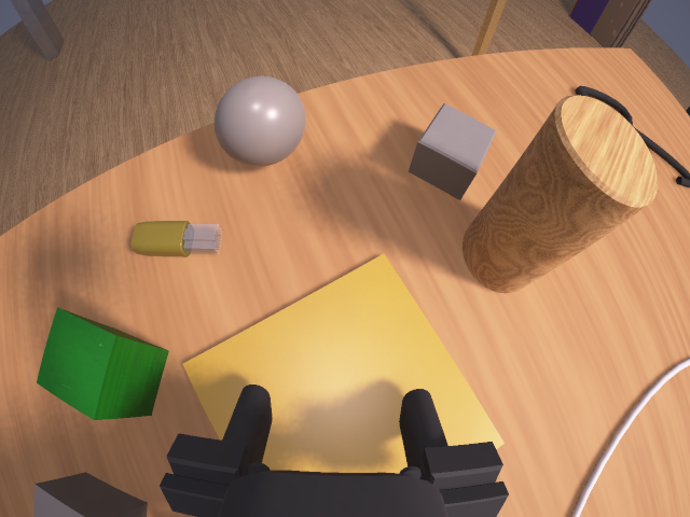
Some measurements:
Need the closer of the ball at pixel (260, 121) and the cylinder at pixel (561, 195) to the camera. the cylinder
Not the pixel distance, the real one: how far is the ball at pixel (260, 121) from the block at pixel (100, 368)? approx. 10.9 cm
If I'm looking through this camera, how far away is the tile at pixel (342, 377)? approx. 12.9 cm
